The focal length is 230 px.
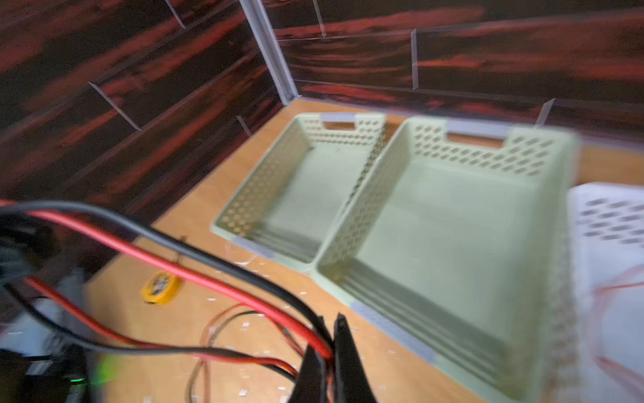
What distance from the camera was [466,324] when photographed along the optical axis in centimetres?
25.4

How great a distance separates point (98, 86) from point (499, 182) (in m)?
0.781

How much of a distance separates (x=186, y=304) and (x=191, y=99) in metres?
0.487

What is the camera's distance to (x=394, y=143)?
1.180ft

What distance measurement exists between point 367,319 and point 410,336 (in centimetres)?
3.9

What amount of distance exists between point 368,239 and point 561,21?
0.374 metres

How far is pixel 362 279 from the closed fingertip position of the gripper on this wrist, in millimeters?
237

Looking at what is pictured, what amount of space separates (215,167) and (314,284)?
542 mm

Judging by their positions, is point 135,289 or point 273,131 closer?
point 135,289

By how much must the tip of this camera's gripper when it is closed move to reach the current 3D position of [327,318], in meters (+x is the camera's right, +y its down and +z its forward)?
(0.000, 0.102, 0.211)

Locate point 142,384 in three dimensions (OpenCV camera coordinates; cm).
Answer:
(-27.4, 25.5, 32.9)

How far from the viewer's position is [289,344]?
301 mm

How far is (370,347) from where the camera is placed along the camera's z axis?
27.1cm

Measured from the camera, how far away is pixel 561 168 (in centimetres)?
26.0

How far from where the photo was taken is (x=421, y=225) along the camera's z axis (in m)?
0.342

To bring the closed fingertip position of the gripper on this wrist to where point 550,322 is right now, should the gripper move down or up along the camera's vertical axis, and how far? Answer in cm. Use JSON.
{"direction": "down", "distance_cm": 3.9}

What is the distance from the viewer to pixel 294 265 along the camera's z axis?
0.274 metres

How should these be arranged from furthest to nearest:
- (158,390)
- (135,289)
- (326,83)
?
(326,83)
(135,289)
(158,390)

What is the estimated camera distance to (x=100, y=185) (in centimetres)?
52.3

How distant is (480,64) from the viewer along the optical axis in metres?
0.386

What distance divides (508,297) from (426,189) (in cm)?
17.5

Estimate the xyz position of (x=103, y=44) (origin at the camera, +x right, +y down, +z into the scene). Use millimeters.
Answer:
(-460, -295, 459)

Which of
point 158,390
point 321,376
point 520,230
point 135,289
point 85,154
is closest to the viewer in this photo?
point 321,376

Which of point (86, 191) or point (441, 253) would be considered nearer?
point (441, 253)

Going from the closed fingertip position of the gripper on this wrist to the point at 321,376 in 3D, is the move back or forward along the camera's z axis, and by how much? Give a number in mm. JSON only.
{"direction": "back", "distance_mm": 31}

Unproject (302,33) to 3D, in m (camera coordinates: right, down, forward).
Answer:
(-0.069, -0.404, 0.588)

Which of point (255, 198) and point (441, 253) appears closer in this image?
point (441, 253)
